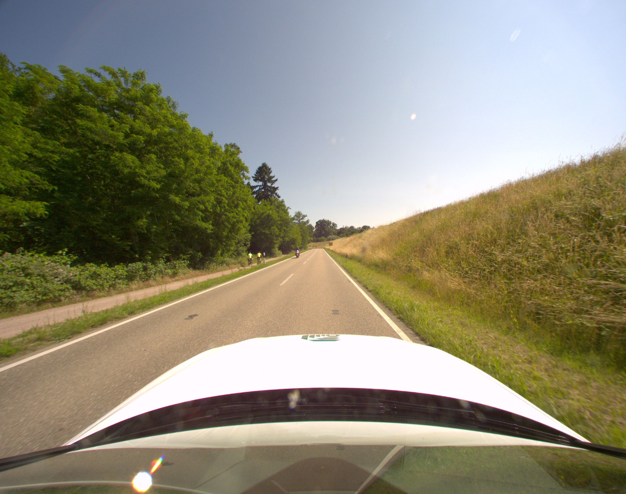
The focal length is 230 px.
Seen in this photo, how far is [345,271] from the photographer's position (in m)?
14.2

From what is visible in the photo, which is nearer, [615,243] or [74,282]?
[615,243]

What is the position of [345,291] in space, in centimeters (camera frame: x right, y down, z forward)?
(93, 153, 782)

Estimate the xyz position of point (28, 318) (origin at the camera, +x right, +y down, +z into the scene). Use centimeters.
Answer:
(-871, 217, 705)

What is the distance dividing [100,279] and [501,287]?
1482 cm

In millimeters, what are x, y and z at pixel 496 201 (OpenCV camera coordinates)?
(8164, -1980, 10660)

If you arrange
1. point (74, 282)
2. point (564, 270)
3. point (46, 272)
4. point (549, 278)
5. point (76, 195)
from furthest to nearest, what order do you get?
point (76, 195)
point (74, 282)
point (46, 272)
point (564, 270)
point (549, 278)

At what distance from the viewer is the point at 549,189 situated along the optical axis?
785 cm

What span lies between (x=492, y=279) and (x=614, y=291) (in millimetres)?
1828

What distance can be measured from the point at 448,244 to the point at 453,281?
4505mm

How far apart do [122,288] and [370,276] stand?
12112mm

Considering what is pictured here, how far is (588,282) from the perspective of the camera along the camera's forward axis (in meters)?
3.85

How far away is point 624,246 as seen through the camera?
3.92 m

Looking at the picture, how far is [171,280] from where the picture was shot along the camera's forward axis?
15166 millimetres

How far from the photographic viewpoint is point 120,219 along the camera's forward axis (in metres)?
13.6

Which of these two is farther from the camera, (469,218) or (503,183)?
(503,183)

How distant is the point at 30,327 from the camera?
6138mm

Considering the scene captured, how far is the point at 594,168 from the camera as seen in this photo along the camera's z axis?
7.61m

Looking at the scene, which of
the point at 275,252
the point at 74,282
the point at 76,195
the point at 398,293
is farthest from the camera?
the point at 275,252

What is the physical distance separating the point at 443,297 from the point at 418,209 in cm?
2000

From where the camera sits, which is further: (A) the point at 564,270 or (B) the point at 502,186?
(B) the point at 502,186

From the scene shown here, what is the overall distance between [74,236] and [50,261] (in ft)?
9.79

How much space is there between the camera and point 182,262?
17.5 meters
